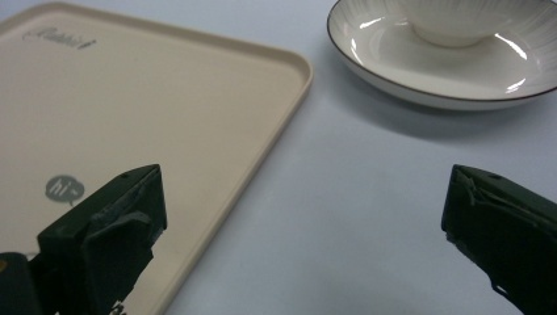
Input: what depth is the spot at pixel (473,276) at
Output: About 14.3 centimetres.
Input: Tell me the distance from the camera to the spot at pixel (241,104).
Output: About 22.8 centimetres.
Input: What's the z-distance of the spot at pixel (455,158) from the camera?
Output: About 18.5 centimetres.
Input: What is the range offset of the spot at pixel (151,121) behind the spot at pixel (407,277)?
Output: About 8.0 centimetres.
